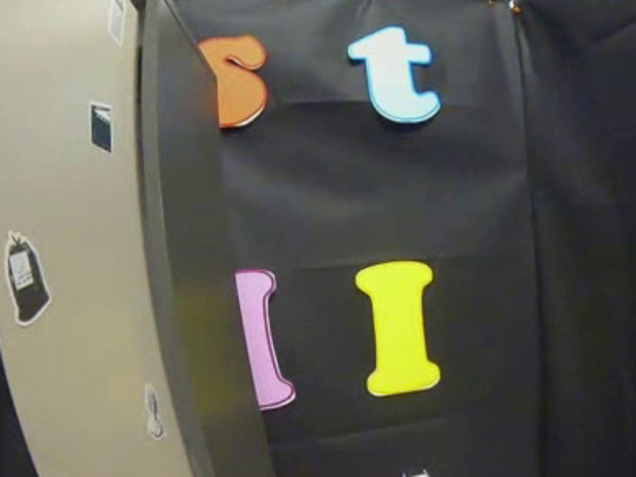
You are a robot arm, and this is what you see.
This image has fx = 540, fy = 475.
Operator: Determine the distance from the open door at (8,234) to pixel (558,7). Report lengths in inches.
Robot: I get 43.0 in.
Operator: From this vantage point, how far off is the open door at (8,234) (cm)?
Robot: Looks like 24.2 cm.
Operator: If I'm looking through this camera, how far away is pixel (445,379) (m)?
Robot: I'd say 1.065 m.
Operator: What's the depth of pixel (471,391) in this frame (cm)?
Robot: 106.5 cm or so.
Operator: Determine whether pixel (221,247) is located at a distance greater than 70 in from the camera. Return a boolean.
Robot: False
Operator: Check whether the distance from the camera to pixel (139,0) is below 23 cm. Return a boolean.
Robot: False
